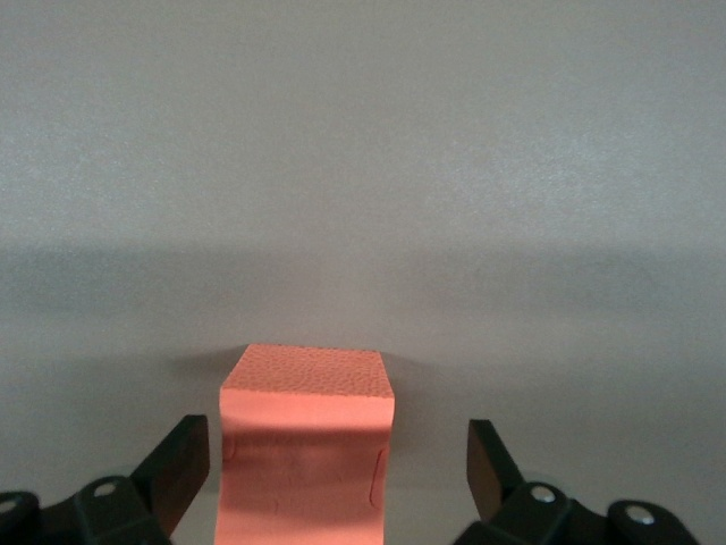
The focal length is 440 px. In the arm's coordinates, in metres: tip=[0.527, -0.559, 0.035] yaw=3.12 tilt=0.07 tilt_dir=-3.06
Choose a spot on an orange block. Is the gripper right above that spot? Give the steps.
Orange block: at (306, 437)
Spot straight below the gripper: (339, 443)
Gap right in the picture ≈ -0.010 m
Gap up in the picture ≈ 0.012 m
Picture right, in the arm's axes = (cos(yaw), sin(yaw)) = (cos(3.12), sin(3.12)) = (-1.000, 0.022)
Picture up, in the arm's axes = (-sin(yaw), cos(yaw)) = (-0.022, -1.000)
Move = gap right × picture right + gap up × picture up = -0.010 × (-1.000, 0.022) + 0.012 × (-0.022, -1.000) = (0.010, -0.012) m
New position = tip + move = (0.527, -0.559) + (0.010, -0.012) = (0.537, -0.571) m
Distance to move = √(0.010² + (-0.012)²) = 0.016 m
Lined up (within 0.02 m)? 0.016 < 0.02, so yes
